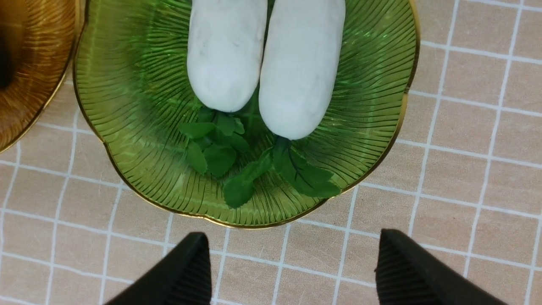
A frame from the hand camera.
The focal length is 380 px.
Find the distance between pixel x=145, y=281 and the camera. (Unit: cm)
8.8

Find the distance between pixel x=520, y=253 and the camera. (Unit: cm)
31.1

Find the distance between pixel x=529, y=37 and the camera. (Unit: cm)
31.0

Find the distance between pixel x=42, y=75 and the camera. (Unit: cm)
31.9

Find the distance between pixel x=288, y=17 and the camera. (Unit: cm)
27.0

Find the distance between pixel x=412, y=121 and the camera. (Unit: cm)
31.5

